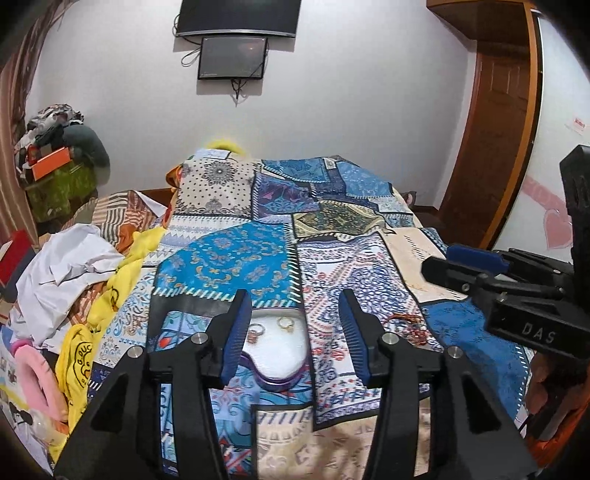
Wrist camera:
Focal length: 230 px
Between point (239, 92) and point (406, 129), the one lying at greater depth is point (406, 129).
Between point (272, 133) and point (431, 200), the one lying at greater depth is point (431, 200).
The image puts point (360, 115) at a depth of 1.43 m.
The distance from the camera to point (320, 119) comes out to 1.39 m.
